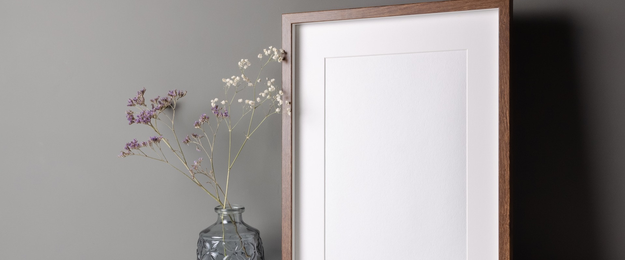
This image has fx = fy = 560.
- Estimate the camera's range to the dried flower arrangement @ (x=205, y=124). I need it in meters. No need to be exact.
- Around 0.79 m
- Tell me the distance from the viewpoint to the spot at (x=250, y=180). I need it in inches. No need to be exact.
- Around 31 in
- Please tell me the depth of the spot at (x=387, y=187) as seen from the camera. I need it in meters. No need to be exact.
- Around 0.70 m
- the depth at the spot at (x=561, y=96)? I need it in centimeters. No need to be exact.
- Around 69 cm
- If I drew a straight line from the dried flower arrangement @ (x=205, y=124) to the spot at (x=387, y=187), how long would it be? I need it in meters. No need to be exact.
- Around 0.27 m
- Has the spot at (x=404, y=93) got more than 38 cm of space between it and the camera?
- Yes
